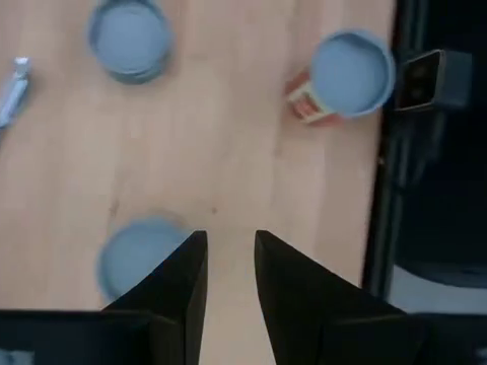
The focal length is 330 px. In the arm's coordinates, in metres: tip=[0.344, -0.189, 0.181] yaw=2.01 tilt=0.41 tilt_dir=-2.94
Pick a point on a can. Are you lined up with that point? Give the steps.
Can: at (137, 261)
Going straight down, the gripper lands at: (190, 217)
Offset right in the image ≈ -0.039 m
Offset up in the image ≈ -0.024 m
Image right, in the arm's axes = (cos(yaw), sin(yaw)) = (cos(2.01), sin(2.01)) = (-0.425, 0.905)
Image up, in the arm's axes = (-sin(yaw), cos(yaw)) = (-0.905, -0.425)
Move = offset right * image right + offset up * image up = -0.039 * (-0.425, 0.905) + (-0.024) * (-0.905, -0.425) = (0.038, -0.025) m
Goal = tip + move = (0.344, -0.189) + (0.038, -0.025) = (0.382, -0.214) m
Distance to move = sqrt(0.038^2 + (-0.025)^2) = 0.045 m
Lined up (within 0.02 m)? 0.045 >= 0.02, so no
